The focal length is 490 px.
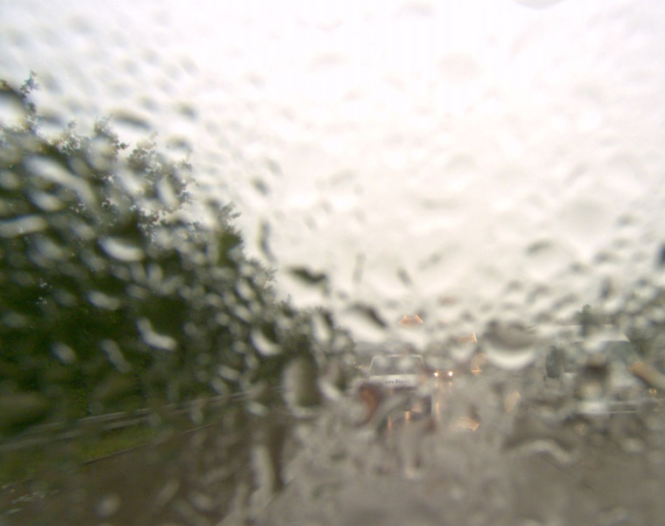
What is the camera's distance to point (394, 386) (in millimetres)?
13167

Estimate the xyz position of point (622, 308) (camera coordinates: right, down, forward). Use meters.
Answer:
(47.22, 6.95, 74.79)

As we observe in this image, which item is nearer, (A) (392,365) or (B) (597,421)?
(B) (597,421)

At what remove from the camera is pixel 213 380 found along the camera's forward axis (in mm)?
24653

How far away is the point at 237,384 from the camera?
27151 mm

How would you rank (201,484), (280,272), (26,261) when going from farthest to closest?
(280,272) > (26,261) > (201,484)

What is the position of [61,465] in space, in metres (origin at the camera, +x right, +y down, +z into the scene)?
(-4.48, 3.39, 8.25)

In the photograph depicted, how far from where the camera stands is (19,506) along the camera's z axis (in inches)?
250

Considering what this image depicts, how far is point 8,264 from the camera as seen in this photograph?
14.8 meters

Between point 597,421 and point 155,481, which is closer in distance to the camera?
point 155,481

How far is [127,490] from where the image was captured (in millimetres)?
6877

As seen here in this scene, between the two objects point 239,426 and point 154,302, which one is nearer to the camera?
point 239,426

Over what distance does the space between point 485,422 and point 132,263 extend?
13.1 m

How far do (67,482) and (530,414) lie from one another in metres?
10.7

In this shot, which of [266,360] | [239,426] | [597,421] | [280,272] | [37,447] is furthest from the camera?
[266,360]

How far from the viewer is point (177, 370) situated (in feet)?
73.8

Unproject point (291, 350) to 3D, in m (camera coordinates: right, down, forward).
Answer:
(-3.57, 8.08, 44.88)

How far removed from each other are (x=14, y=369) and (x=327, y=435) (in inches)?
322

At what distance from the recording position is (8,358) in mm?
13354

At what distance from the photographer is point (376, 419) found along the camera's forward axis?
13.1 meters

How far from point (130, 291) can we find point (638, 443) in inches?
657

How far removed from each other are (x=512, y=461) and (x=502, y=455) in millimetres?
621

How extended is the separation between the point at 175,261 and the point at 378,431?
14.6 m
